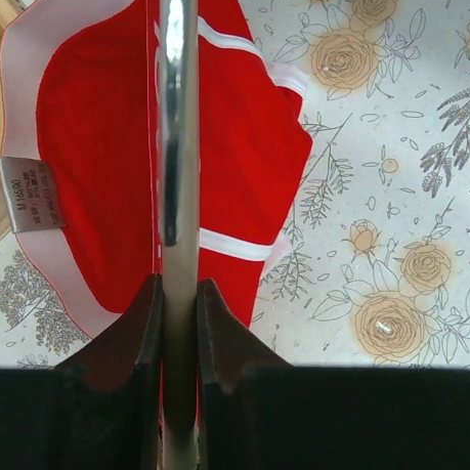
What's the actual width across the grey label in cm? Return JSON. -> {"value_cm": 2.1}
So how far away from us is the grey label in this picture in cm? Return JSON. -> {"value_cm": 17.4}
